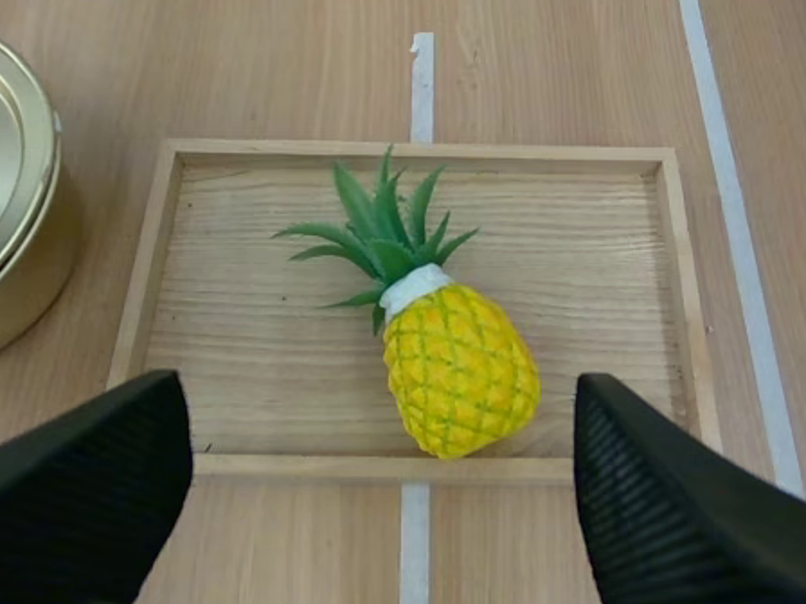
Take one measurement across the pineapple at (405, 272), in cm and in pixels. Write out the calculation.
Actual size ≈ 13.2 cm
Endpoints: (335, 166), (512, 432)
Size in the image = √((512 - 335)² + (432 - 166)²) = 320 px
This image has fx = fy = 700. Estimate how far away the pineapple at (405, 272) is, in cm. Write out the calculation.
Depth = focal length × actual size / size in the image = 700 × 13.2 / 320 = 28.9 cm
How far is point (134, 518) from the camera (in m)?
0.10
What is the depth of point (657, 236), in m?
0.35
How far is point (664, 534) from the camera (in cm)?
7.8
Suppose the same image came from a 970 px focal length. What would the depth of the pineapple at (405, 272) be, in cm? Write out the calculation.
Depth = focal length × actual size / size in the image = 970 × 13.2 / 320 = 40.0 cm
